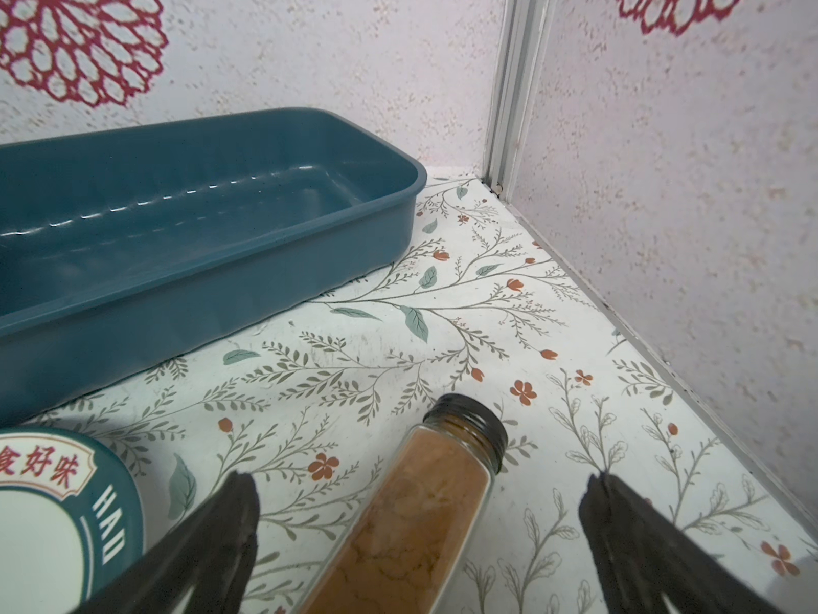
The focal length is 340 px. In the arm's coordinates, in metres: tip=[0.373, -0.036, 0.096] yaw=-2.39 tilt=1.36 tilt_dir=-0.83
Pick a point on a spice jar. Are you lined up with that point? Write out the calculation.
Spice jar: at (419, 527)
Going straight down, the gripper lands at: (422, 552)
Offset right in the picture ≈ -0.001 m
Offset up in the picture ≈ 0.008 m
Picture right, in the arm's axes = (cos(yaw), sin(yaw)) = (cos(-2.39), sin(-2.39)) = (-0.731, -0.683)
Picture up, in the arm's axes = (-sin(yaw), cos(yaw)) = (0.683, -0.731)
Move = offset right · picture right + offset up · picture up = -0.001 · (-0.731, -0.683) + 0.008 · (0.683, -0.731) = (0.006, -0.005) m
Target = tip + move = (0.373, -0.036) + (0.006, -0.005) = (0.379, -0.041) m
Length of the move = √(0.006² + (-0.005)²) = 0.008 m
Lined up (within 0.02 m)? 0.008 < 0.02, so yes
